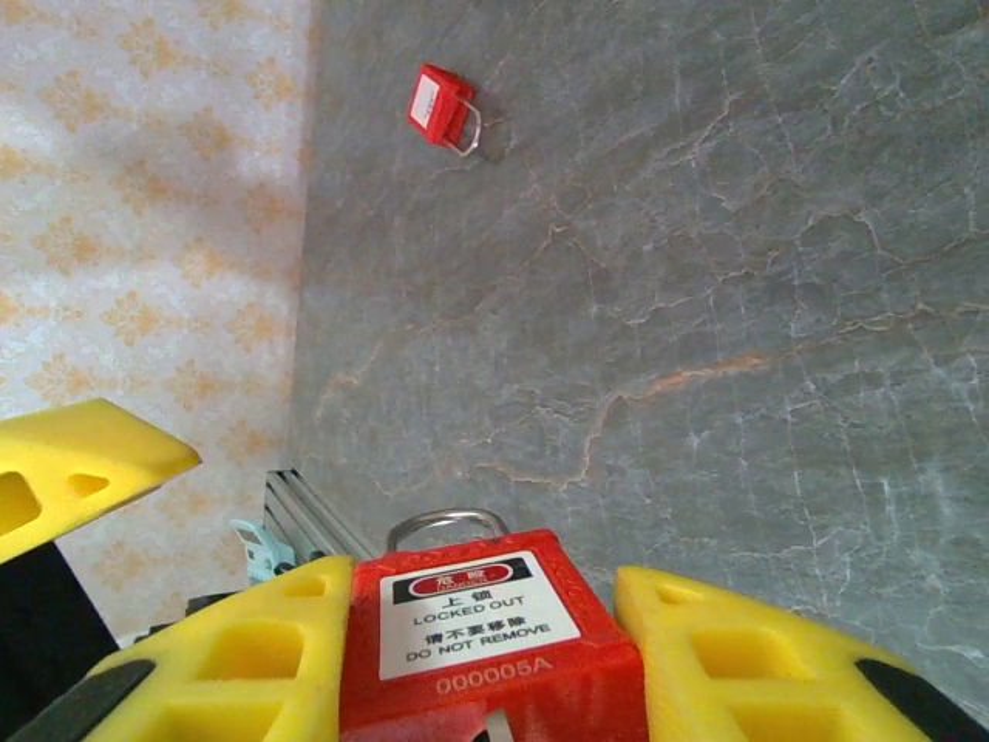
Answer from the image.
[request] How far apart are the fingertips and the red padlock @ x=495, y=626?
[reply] About 12 millimeters
